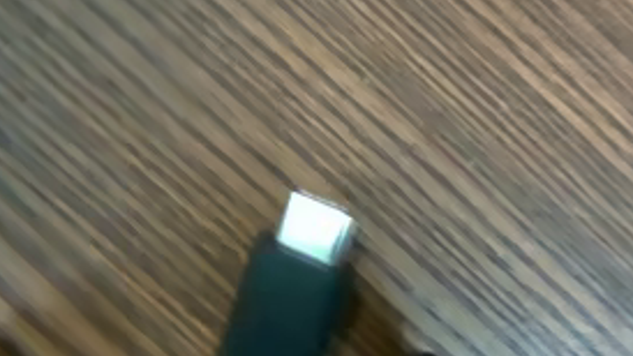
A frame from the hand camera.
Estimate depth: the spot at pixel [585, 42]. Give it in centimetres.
10.1cm
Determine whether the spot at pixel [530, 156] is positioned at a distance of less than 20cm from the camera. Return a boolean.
true
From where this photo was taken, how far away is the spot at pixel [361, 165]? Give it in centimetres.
9.8cm
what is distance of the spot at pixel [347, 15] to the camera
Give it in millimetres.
95mm
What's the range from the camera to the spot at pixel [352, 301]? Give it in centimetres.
10.1cm
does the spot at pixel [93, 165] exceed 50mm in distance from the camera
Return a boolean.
true
